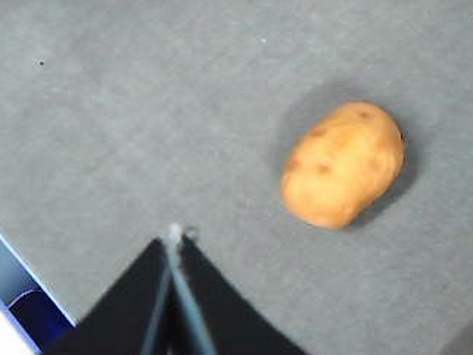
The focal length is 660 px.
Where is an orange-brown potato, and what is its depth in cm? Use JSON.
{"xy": [347, 161], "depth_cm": 41.7}
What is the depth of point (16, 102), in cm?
53.2
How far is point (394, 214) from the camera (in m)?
0.458
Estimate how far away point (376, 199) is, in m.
0.463
